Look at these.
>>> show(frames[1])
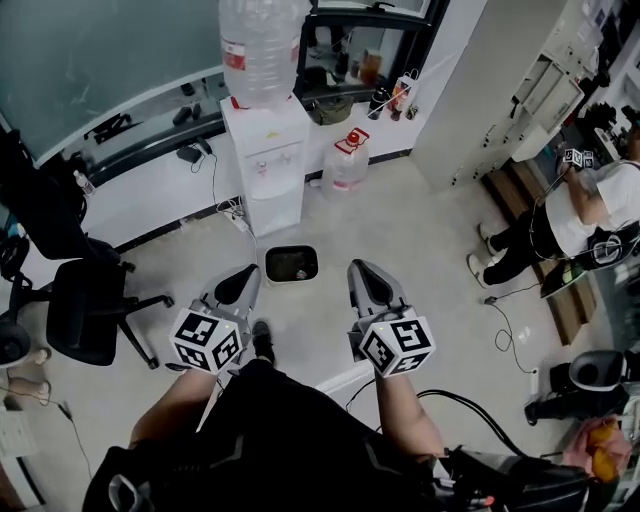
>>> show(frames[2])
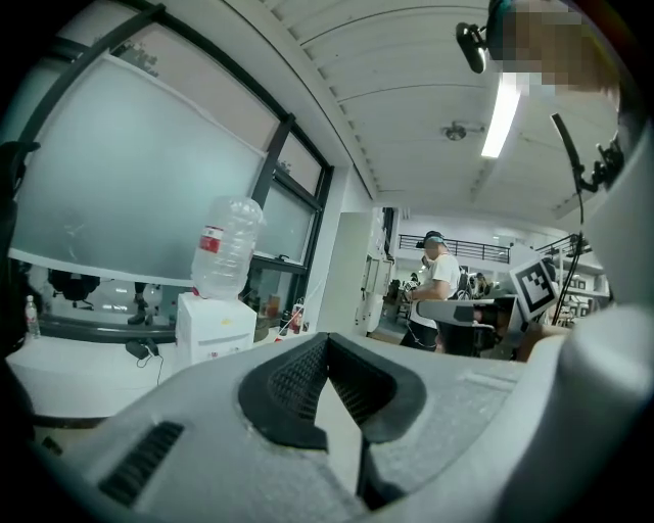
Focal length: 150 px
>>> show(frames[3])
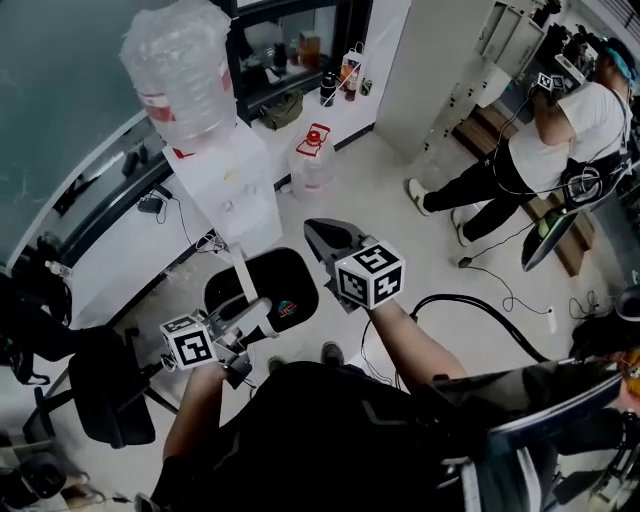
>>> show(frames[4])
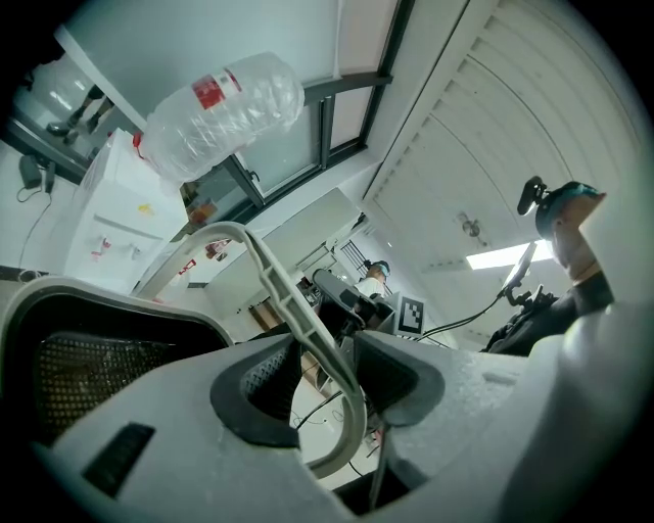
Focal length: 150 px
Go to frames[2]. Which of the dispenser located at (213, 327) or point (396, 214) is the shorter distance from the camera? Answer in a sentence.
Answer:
The dispenser located at (213, 327) is nearer.
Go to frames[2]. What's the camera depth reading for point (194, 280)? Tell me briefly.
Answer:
0.55 m or so.
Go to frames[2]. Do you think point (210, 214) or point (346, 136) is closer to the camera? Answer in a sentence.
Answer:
It's point (210, 214).
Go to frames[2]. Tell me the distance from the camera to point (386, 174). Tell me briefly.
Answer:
2.39 m, roughly.
